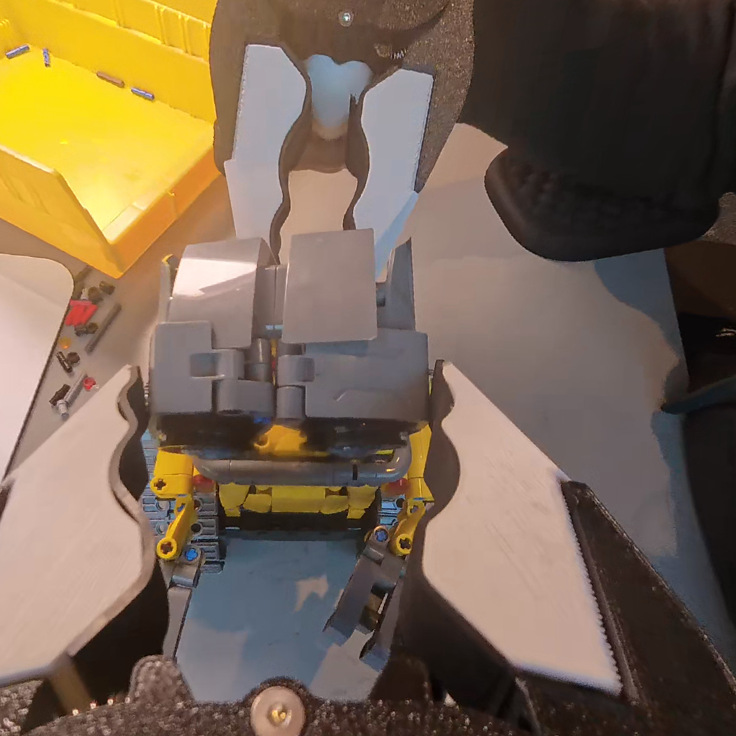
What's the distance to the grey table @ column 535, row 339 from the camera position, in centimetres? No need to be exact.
approximately 38 cm
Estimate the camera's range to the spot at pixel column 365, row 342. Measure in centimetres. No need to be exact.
approximately 13 cm
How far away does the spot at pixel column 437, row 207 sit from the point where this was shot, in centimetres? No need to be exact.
approximately 43 cm
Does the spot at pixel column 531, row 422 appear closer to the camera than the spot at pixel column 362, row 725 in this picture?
nope
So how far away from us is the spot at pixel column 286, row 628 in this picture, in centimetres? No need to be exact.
approximately 25 cm
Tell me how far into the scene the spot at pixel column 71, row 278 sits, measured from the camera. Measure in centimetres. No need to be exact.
approximately 33 cm
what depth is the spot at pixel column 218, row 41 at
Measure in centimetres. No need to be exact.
approximately 18 cm
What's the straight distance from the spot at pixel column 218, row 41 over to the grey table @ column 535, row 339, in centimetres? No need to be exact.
approximately 28 cm
